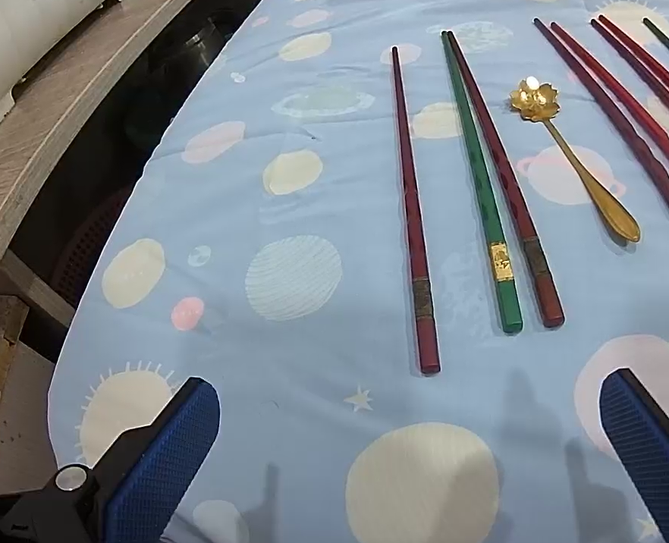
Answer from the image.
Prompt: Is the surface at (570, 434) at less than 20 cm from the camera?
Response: yes

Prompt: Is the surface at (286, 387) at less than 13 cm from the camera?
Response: no

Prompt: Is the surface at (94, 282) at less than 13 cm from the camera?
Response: no

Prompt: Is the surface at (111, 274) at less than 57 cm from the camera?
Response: yes

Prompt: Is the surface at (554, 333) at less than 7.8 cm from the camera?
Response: no

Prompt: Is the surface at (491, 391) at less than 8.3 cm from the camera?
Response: no

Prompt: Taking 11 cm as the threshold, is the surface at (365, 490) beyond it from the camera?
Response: yes

